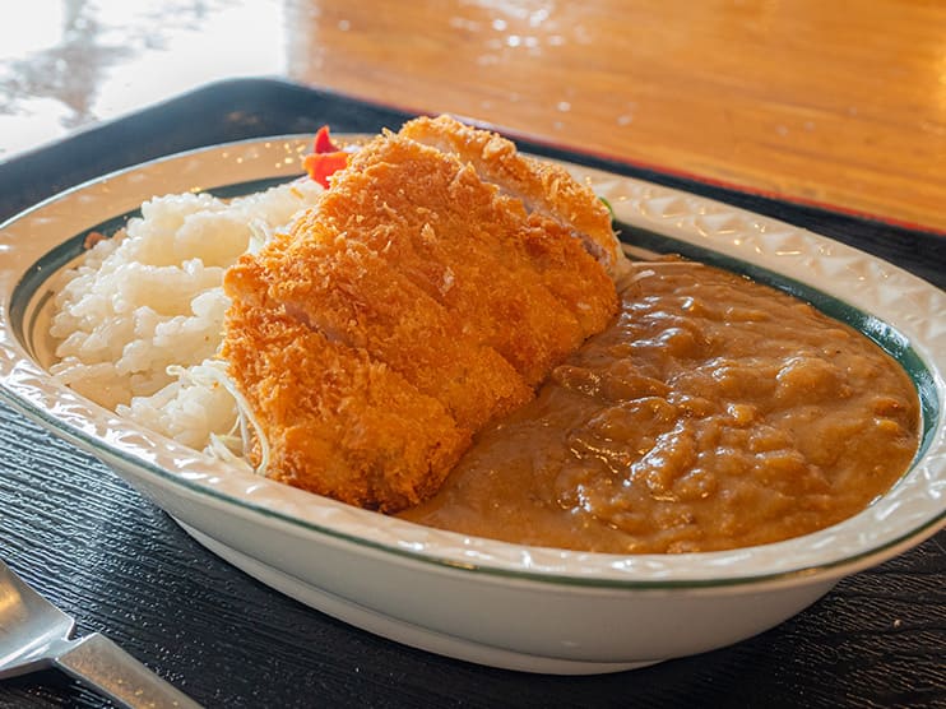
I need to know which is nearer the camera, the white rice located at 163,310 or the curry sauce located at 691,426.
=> curry sauce
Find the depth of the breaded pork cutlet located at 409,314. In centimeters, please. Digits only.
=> 41.7
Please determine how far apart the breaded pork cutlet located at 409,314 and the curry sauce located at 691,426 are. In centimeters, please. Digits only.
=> 8.5
